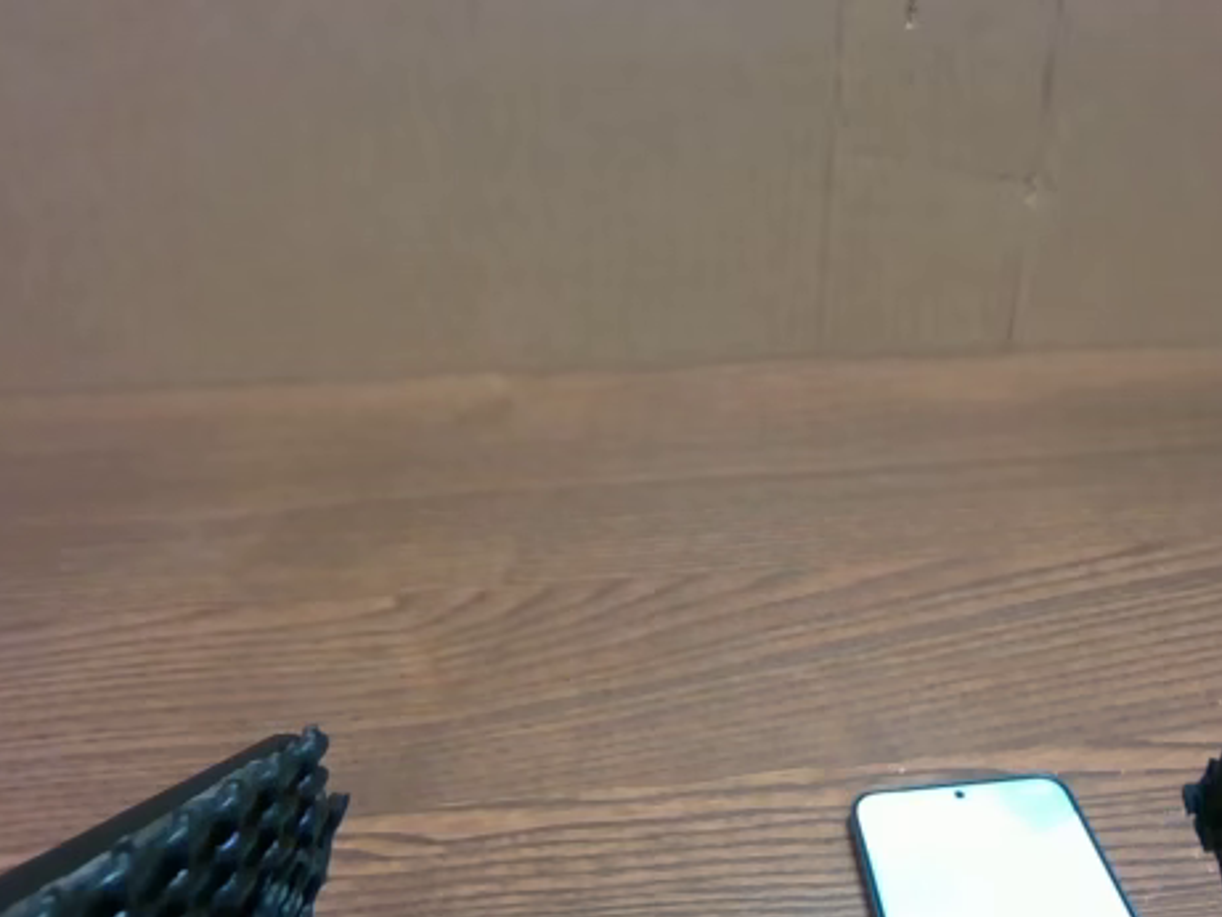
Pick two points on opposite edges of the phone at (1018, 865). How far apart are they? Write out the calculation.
Real size ≈ 7.7 cm
Edges: (862, 865), (1106, 865)
Size in the image = 1106 − 862 = 244 px
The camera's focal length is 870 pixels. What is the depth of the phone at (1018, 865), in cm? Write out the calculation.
Distance = focal length × real size / size in the image = 870 × 7.7 / 244 = 27.5 cm
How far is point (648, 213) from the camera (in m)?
0.569
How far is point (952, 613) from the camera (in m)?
0.382
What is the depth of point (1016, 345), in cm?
65.1
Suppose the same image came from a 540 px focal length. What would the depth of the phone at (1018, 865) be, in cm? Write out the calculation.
Distance = focal length × real size / size in the image = 540 × 7.7 / 244 = 17.0 cm
